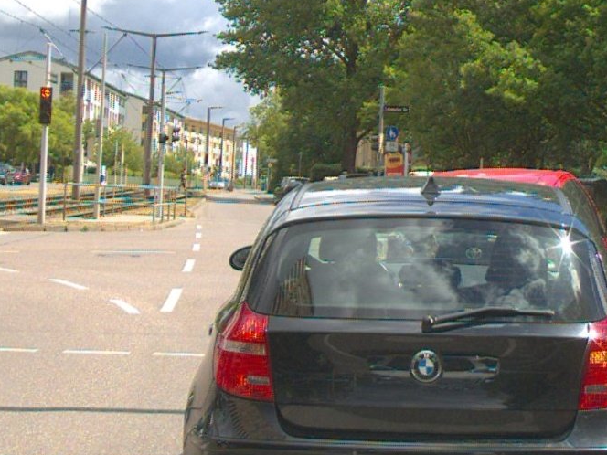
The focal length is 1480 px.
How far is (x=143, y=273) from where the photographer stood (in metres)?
20.3

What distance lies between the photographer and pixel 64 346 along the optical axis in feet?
39.1

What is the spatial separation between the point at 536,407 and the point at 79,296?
40.7ft

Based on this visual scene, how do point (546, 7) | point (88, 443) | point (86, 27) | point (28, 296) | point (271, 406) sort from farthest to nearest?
point (86, 27), point (546, 7), point (28, 296), point (88, 443), point (271, 406)

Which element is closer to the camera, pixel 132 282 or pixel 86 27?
pixel 132 282

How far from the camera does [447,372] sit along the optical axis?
465cm

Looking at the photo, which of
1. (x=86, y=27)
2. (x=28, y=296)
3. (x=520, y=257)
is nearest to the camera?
(x=520, y=257)

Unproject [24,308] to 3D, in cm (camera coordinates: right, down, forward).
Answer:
(-277, 76, 1486)

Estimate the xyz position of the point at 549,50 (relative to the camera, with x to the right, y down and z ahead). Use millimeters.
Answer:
(7714, -5276, 45821)

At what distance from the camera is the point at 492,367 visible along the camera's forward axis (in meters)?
4.58

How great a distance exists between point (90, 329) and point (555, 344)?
29.3 feet

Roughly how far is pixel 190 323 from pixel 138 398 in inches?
168

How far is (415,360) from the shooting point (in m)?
4.70

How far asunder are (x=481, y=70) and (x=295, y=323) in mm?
40858

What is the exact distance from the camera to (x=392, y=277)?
6.16 metres

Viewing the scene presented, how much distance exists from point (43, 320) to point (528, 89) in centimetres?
3117

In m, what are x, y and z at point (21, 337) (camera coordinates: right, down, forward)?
(-2.35, 0.87, 12.48)

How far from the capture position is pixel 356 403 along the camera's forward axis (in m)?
4.66

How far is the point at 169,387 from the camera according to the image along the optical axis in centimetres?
998

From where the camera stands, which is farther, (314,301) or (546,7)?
(546,7)

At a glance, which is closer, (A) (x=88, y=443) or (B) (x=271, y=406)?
(B) (x=271, y=406)

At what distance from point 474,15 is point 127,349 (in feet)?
113

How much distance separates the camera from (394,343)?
472 cm
